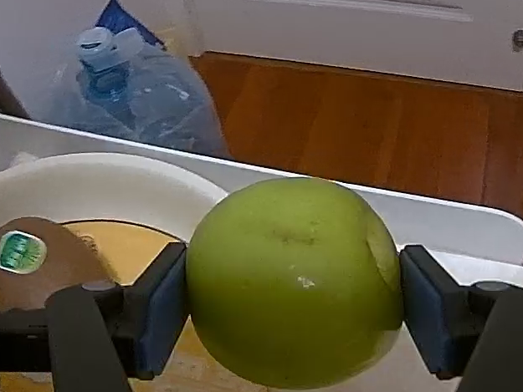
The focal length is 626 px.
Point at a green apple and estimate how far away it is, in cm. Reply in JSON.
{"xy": [293, 281], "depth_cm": 11.2}
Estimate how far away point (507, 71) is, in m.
1.29
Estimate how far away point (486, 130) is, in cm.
127.3
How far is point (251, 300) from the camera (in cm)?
11.3
